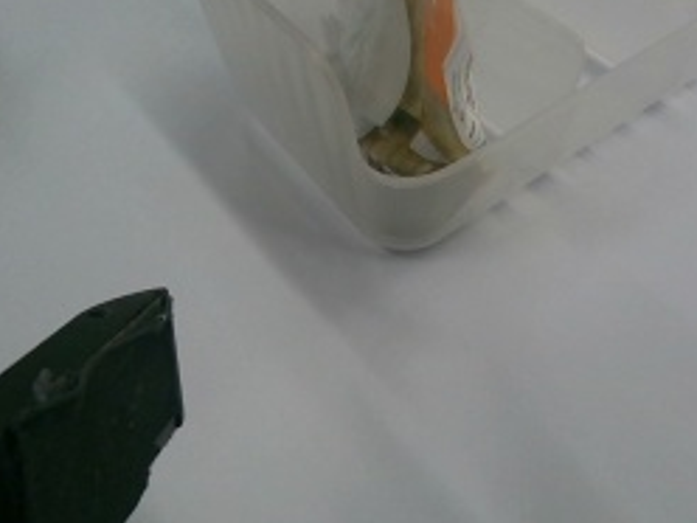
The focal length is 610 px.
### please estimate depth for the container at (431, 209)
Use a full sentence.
In this image, the depth of the container at (431, 209) is roughly 203 mm.

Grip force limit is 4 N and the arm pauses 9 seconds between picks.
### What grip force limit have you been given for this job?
4 N

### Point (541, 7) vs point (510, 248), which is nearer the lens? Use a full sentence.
Between point (541, 7) and point (510, 248), the lens is nearest to point (510, 248).

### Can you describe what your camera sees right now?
A translucent plastic container sits on a white surface at the top of the view, with a few items inside, including something with an orange patch. A dark, worn gripper finger reaches in from the lower left. Most of the surface between them is empty.

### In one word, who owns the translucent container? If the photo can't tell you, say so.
Unknown

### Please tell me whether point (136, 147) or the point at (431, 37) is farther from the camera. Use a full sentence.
Of point (136, 147) and the point at (431, 37), the one sitting further away is point (136, 147).

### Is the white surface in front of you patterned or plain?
It looks plain, with only soft shadows and faint creases on it.

